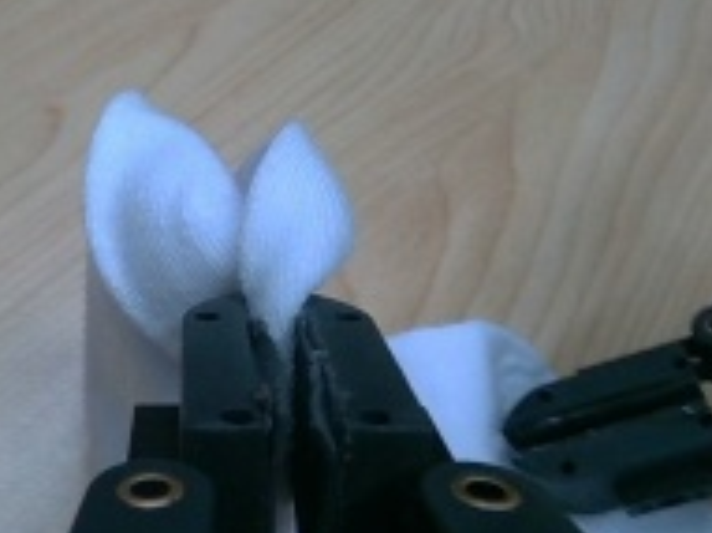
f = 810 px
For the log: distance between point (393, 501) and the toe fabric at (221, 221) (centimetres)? 5.4 centimetres
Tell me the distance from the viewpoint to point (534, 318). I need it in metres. 0.234 metres
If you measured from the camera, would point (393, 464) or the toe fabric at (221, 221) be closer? point (393, 464)
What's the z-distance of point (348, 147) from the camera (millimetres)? 259 millimetres
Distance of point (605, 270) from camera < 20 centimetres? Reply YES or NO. NO
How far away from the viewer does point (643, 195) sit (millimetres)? 282 millimetres
